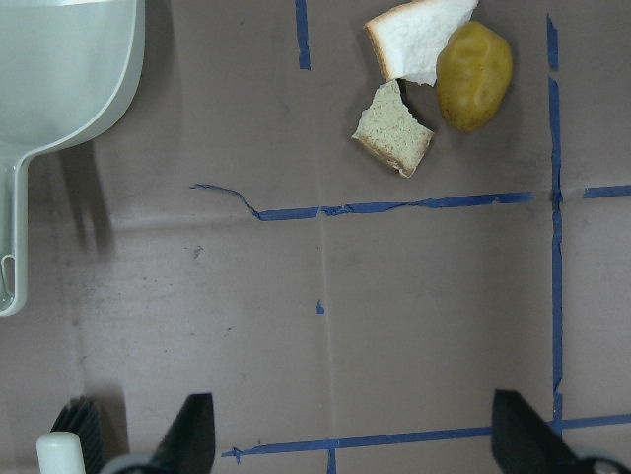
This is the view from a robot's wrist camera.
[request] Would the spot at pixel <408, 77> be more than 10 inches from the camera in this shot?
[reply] yep
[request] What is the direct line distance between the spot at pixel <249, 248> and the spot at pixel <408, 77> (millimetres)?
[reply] It's about 221 millimetres.
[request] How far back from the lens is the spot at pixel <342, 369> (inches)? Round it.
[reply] Maybe 18 inches.
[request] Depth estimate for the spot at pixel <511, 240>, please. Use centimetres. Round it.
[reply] It's about 46 centimetres away.
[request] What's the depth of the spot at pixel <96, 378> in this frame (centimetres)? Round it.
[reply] Roughly 46 centimetres from the viewpoint.
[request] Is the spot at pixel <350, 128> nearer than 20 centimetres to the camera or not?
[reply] nope
